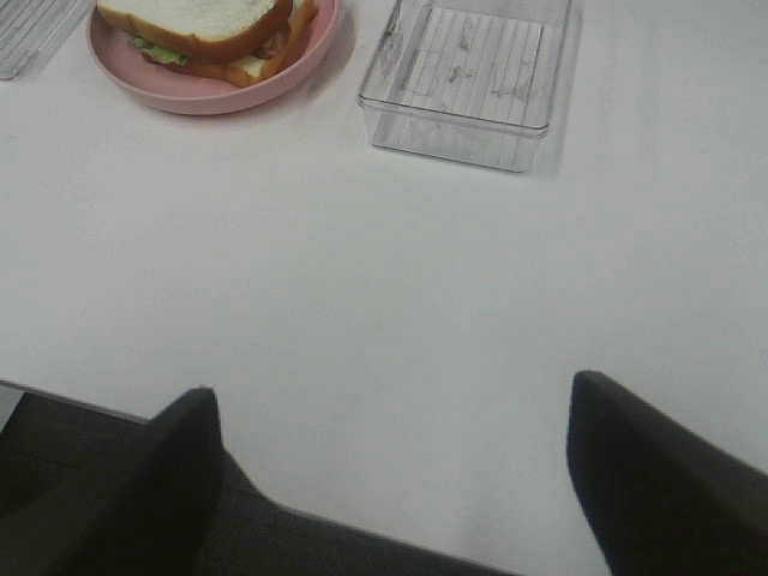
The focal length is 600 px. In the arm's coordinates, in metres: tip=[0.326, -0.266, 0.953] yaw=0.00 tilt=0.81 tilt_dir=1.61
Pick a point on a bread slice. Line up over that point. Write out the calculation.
Bread slice: at (209, 30)
Spot straight below the gripper: (391, 502)
Error right in the image ≈ -0.130 m
Error up in the image ≈ 0.325 m
Image right, in the arm's axes = (cos(yaw), sin(yaw)) = (cos(0.00), sin(0.00)) = (1.000, 0.000)
Image up, in the arm's axes = (-sin(yaw), cos(yaw)) = (0.000, 1.000)
Move = error right * image right + error up * image up = -0.130 * (1.000, 0.000) + 0.325 * (0.000, 1.000) = (-0.130, 0.325) m
Target = tip + move = (0.326, -0.266) + (-0.130, 0.325) = (0.196, 0.059) m
Distance to move = sqrt((-0.130)^2 + 0.325^2) = 0.350 m
Already lined up (within 0.02 m)? 0.350 >= 0.02, so no
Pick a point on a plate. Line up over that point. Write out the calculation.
Plate: at (161, 89)
Spot straight below the gripper: (391, 502)
Error right in the image ≈ -0.178 m
Error up in the image ≈ 0.309 m
Image right, in the arm's axes = (cos(yaw), sin(yaw)) = (cos(0.00), sin(0.00)) = (1.000, 0.000)
Image up, in the arm's axes = (-sin(yaw), cos(yaw)) = (0.000, 1.000)
Move = error right * image right + error up * image up = -0.178 * (1.000, 0.000) + 0.309 * (0.000, 1.000) = (-0.178, 0.309) m
Target = tip + move = (0.326, -0.266) + (-0.178, 0.309) = (0.148, 0.043) m
Distance to move = sqrt((-0.178)^2 + 0.309^2) = 0.357 m
Already lined up (within 0.02 m)? 0.357 >= 0.02, so no
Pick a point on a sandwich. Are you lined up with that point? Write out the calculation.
Sandwich: at (238, 42)
Spot straight below the gripper: (391, 502)
Error right in the image ≈ -0.109 m
Error up in the image ≈ 0.319 m
Image right, in the arm's axes = (cos(yaw), sin(yaw)) = (cos(0.00), sin(0.00)) = (1.000, 0.000)
Image up, in the arm's axes = (-sin(yaw), cos(yaw)) = (0.000, 1.000)
Move = error right * image right + error up * image up = -0.109 * (1.000, 0.000) + 0.319 * (0.000, 1.000) = (-0.109, 0.319) m
Target = tip + move = (0.326, -0.266) + (-0.109, 0.319) = (0.217, 0.053) m
Distance to move = sqrt((-0.109)^2 + 0.319^2) = 0.337 m
Lined up (within 0.02 m)? 0.337 >= 0.02, so no
